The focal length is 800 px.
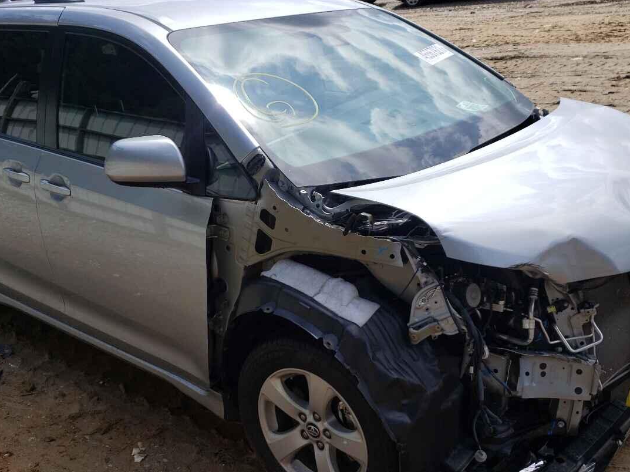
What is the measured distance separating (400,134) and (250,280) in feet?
3.03

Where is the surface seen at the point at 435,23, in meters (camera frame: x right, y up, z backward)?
(2.78, 4.87, -18.63)

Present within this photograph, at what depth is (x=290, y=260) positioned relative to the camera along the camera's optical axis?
119 inches

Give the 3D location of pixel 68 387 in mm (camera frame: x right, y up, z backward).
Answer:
(-1380, -846, -4434)

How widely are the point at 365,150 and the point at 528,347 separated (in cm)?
103

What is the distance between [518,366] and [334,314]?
0.67 m

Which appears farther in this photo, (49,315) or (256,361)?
(49,315)

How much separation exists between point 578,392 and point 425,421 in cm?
55

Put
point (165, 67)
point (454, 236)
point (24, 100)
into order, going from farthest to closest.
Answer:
1. point (24, 100)
2. point (165, 67)
3. point (454, 236)

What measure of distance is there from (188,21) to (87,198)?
910 millimetres

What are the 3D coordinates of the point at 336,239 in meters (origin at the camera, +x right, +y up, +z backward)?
(0.08, -0.01, -2.84)

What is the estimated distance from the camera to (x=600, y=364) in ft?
9.69

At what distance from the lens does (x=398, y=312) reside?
9.26 feet

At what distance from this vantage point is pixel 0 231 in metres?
4.29

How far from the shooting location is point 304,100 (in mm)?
3412

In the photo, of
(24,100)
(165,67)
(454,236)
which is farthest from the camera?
(24,100)

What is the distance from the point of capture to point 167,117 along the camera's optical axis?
335 cm

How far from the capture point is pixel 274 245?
301 centimetres

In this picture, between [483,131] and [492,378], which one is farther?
[483,131]

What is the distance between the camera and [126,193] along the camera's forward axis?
11.3 feet

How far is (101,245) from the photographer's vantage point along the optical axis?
360cm

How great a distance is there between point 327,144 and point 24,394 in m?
2.39

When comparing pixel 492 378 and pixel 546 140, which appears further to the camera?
pixel 546 140
